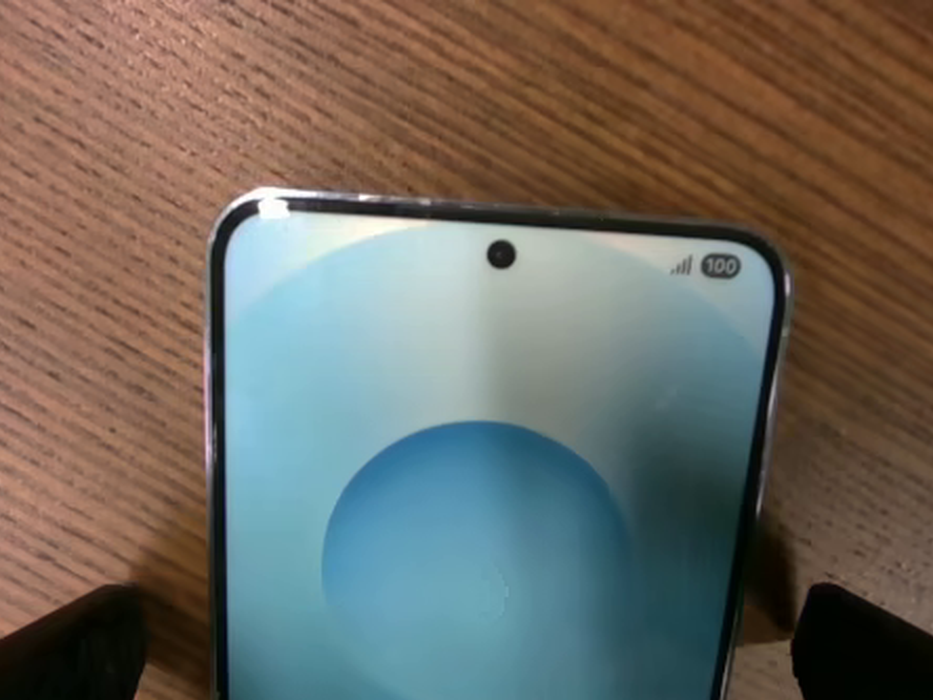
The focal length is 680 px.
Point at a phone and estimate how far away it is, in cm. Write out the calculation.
Position in the image: (490, 366)
Endpoints: (211, 472), (761, 472)
Size in pixels = 761 - 211 = 550 px
Physical size ≈ 7.5 cm
Distance = focal length · physical size / size in pixels = 680 · 7.5 / 550 = 9.3 cm
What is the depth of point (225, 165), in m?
0.087
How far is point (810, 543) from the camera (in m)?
0.099
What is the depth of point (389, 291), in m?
0.087
